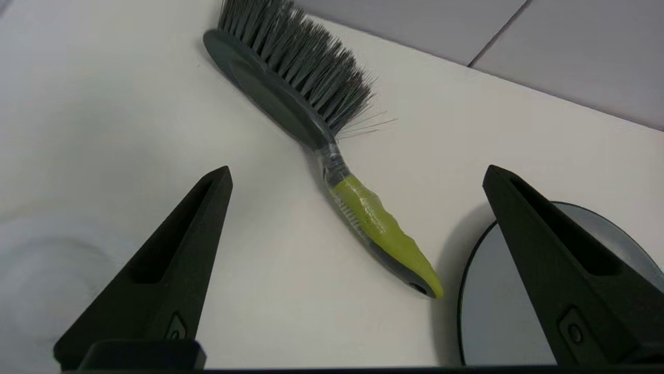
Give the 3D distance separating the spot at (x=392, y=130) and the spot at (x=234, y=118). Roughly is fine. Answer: 14 centimetres.
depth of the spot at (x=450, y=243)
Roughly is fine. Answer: 29 centimetres.
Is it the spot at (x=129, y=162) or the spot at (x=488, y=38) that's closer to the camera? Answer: The spot at (x=129, y=162).
